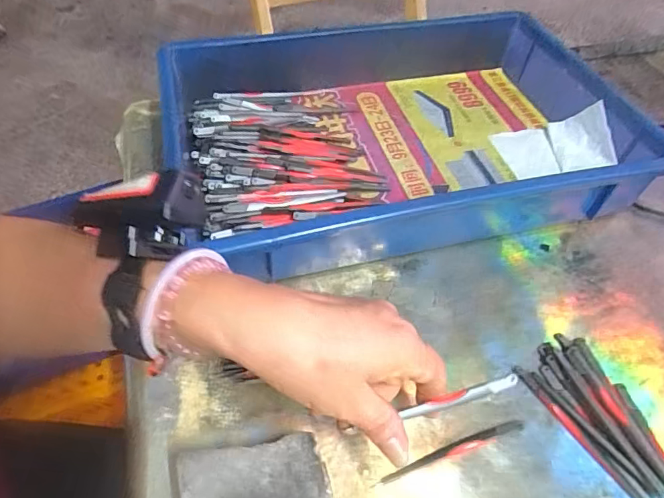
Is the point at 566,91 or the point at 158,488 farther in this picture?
the point at 566,91

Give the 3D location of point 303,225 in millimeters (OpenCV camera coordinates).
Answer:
(-21, -17, 334)

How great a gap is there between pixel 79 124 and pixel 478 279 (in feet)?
4.657

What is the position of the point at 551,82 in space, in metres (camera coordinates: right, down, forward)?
(0.246, -0.187, 0.524)

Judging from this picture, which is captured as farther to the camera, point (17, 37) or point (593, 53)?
point (17, 37)

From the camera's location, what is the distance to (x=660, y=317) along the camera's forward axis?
380mm

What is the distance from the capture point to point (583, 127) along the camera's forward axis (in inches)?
19.04

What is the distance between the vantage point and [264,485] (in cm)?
26.0

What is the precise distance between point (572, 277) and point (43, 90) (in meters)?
1.659

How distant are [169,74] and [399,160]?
0.865ft

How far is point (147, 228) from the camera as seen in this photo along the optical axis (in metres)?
0.242

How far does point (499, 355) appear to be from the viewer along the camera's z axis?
0.353 m

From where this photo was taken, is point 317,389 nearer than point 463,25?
Yes

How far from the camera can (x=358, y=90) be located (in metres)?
0.562

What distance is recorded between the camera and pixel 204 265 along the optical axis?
0.253 metres

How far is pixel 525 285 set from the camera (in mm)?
394

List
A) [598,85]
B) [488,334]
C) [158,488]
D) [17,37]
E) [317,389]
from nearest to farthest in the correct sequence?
[317,389] → [158,488] → [488,334] → [598,85] → [17,37]

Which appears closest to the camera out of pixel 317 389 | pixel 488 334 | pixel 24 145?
pixel 317 389

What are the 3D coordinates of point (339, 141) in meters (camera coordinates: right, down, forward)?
(0.008, -0.112, 0.487)

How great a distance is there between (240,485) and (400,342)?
0.121 metres

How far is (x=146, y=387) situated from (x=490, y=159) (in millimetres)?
388

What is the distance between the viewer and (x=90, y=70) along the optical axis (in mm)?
1647

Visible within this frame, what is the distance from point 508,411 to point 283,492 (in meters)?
0.166
